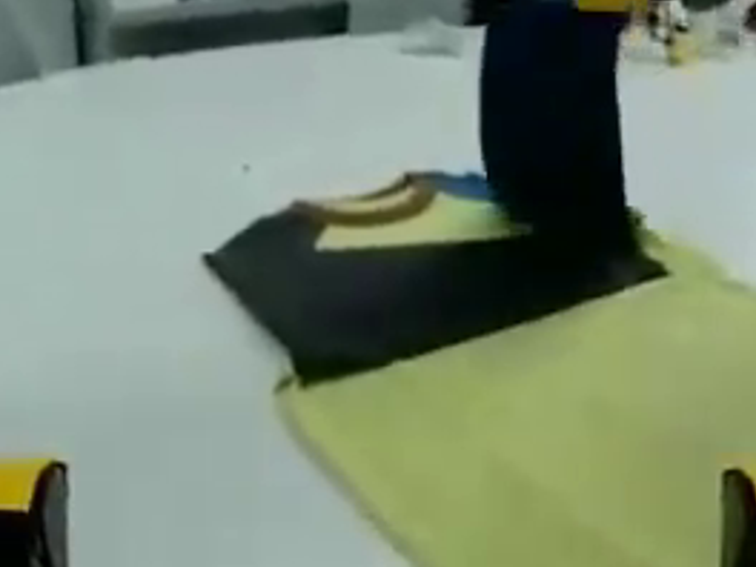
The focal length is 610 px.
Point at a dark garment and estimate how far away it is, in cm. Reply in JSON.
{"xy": [551, 147], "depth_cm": 40.2}
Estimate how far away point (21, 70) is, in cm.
115.3
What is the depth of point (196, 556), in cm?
21.9
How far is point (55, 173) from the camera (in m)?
0.56
